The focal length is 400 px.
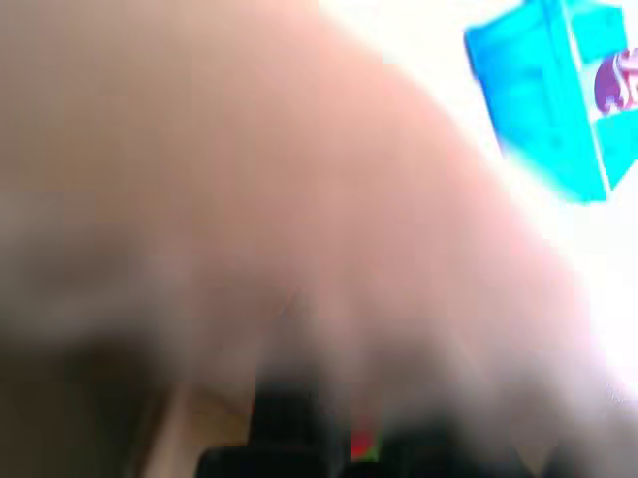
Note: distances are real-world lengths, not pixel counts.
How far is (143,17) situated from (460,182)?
7.5cm

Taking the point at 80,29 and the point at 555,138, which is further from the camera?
the point at 555,138

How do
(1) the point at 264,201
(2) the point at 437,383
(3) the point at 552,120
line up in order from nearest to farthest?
(2) the point at 437,383 < (1) the point at 264,201 < (3) the point at 552,120

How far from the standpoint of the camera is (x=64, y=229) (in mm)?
66

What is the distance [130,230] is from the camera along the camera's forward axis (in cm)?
6.8

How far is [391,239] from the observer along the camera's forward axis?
0.257ft

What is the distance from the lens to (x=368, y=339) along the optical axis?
0.200 ft

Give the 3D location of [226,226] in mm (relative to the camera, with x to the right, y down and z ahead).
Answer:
(-16, -2, 71)

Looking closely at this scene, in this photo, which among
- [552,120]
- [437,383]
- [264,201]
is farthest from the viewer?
[552,120]

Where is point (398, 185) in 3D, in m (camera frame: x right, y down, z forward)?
(0.019, -0.012, 0.087)

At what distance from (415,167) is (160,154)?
0.177 feet

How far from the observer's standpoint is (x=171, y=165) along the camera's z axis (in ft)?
0.233

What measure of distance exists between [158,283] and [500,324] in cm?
6.3

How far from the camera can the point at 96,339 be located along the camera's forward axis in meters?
0.067

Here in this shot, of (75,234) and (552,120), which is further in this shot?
(552,120)

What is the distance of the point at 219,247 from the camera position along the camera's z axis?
0.070 metres

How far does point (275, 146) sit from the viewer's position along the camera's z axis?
8.0cm

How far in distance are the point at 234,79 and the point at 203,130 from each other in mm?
15

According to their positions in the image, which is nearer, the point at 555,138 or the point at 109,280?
the point at 109,280

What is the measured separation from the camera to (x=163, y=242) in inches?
2.71

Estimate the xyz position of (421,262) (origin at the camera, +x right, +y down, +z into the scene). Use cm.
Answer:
(2.1, 0.5, 7.7)

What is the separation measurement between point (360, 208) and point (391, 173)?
14 millimetres
